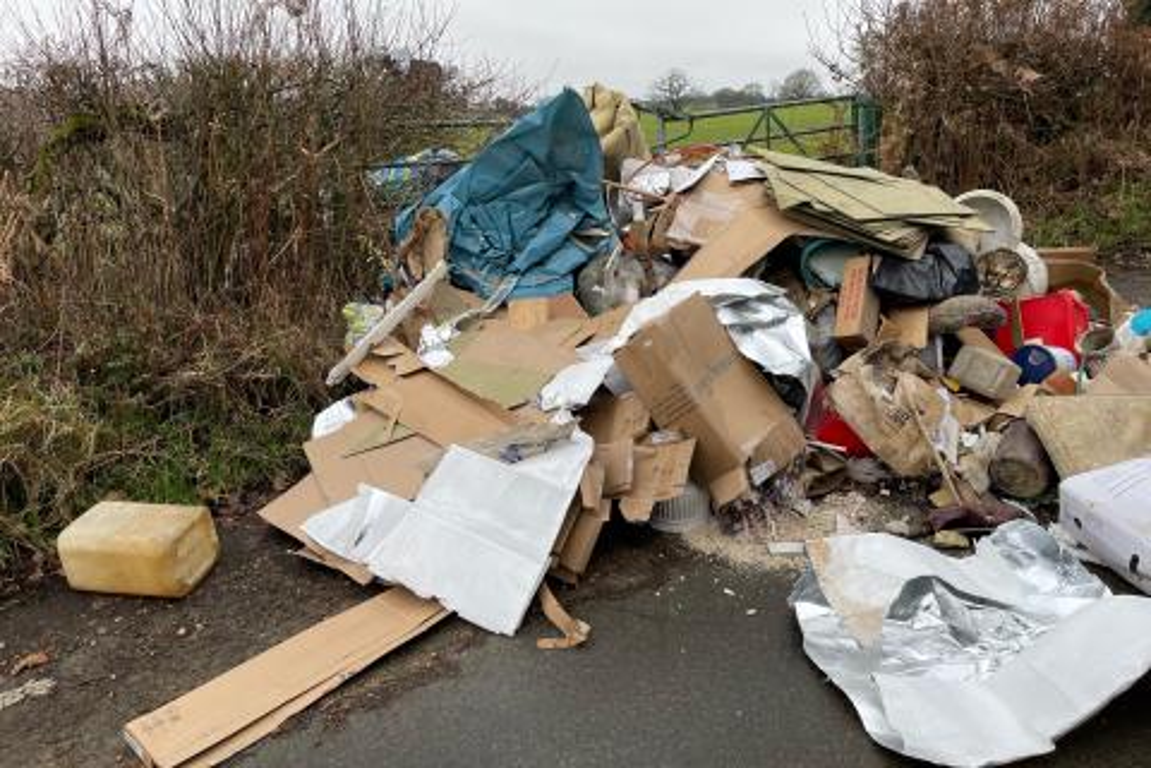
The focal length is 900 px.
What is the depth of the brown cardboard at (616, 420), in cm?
393.2
